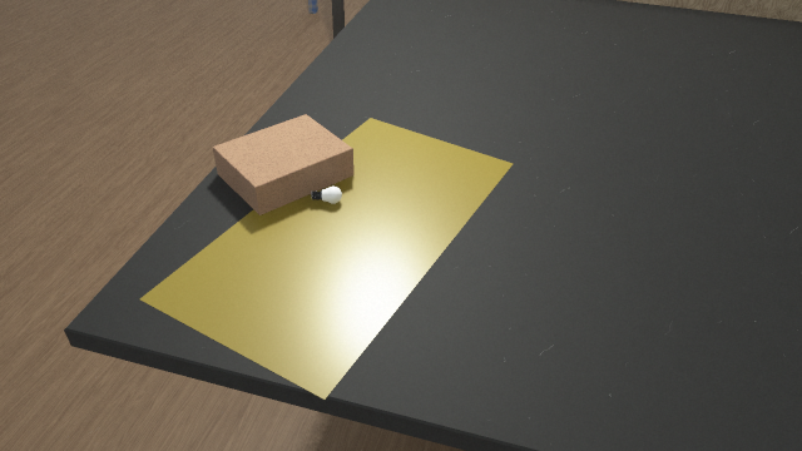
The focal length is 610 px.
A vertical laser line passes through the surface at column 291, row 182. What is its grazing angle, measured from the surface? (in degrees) 0
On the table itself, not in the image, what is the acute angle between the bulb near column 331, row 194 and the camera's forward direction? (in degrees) 84
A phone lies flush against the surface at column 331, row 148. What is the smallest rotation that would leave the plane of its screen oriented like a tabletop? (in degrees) 1
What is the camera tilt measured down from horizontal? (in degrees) 39
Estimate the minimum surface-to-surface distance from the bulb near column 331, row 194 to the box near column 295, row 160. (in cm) 1.1
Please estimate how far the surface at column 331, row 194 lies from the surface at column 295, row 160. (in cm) 6.7
